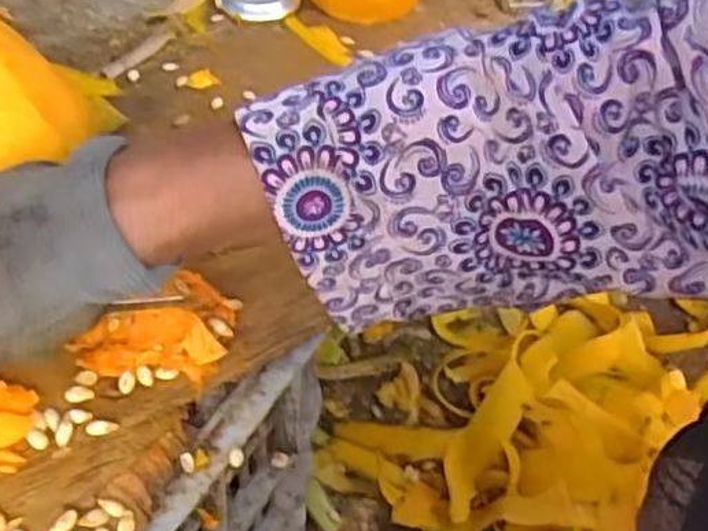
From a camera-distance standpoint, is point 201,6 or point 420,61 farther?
point 201,6

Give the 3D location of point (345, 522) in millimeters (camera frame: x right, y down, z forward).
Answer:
(-10, 194, 612)

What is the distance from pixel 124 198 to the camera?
9.35 inches

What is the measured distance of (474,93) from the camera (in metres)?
0.254

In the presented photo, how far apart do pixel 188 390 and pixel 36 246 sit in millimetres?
130

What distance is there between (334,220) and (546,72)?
0.269ft

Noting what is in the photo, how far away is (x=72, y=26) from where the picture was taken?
0.526 meters

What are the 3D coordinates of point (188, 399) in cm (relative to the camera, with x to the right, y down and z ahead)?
(-7.4, 5.9, 34.2)

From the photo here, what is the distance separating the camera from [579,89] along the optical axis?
0.833 ft

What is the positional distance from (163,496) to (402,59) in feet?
0.649

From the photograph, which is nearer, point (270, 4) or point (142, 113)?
point (142, 113)

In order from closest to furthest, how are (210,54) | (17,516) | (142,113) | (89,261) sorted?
(89,261) < (17,516) < (142,113) < (210,54)

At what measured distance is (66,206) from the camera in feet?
0.761

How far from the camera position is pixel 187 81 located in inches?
19.56

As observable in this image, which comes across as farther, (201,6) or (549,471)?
(549,471)

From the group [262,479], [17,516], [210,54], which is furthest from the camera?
[210,54]

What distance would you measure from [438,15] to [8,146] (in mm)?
385

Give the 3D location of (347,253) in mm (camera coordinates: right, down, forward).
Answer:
(-3, -5, 270)

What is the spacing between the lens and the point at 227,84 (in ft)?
1.651

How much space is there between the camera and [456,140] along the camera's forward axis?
25.1cm

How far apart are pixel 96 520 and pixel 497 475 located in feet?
1.335

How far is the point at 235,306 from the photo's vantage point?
0.361m

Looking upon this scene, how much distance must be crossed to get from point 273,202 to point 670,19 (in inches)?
5.32
